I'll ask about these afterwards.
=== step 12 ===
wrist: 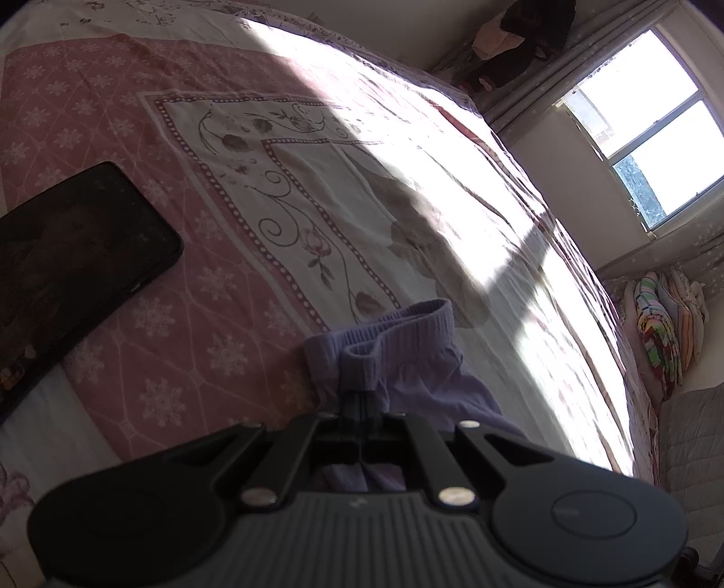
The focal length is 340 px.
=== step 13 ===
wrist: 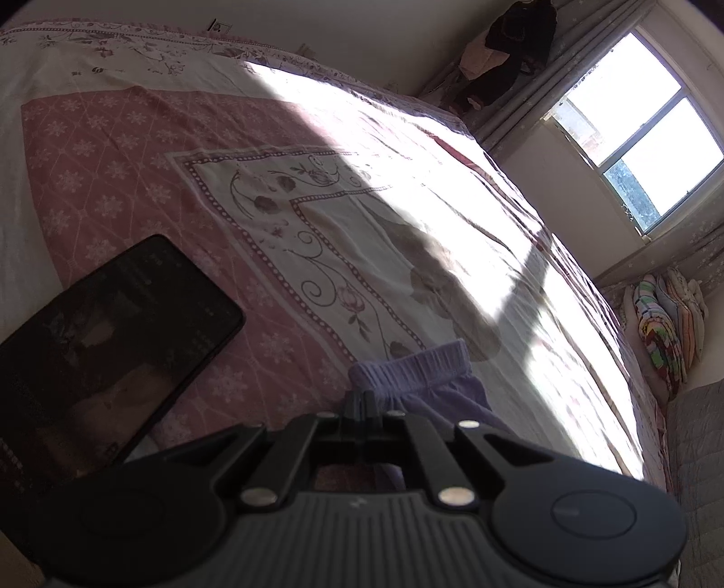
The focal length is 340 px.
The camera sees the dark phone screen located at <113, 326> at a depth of 12.4 cm.
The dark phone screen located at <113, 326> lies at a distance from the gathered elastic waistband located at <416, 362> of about 17.1 cm.
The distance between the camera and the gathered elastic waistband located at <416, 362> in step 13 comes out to 20.8 cm.
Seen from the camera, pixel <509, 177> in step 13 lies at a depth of 222.6 cm.
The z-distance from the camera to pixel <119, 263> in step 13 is 14.0 cm.
